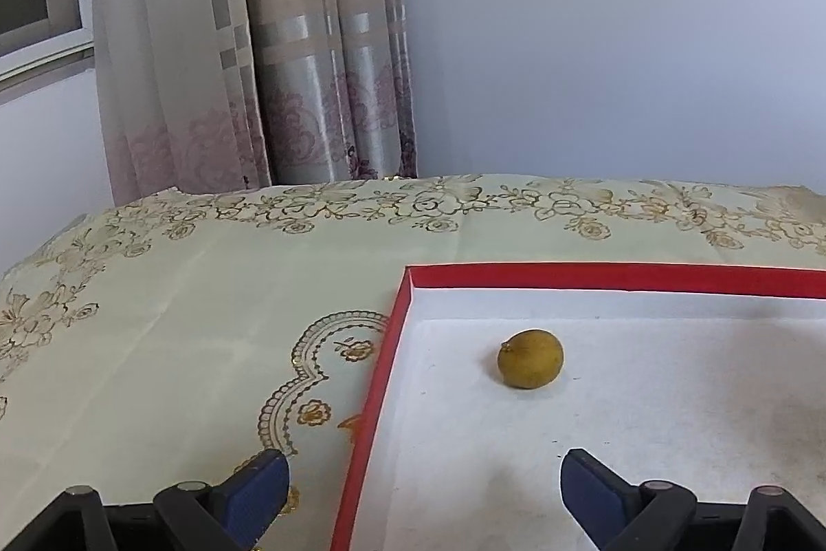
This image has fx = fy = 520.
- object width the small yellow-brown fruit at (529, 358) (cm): 3.2
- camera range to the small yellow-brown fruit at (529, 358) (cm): 23.5
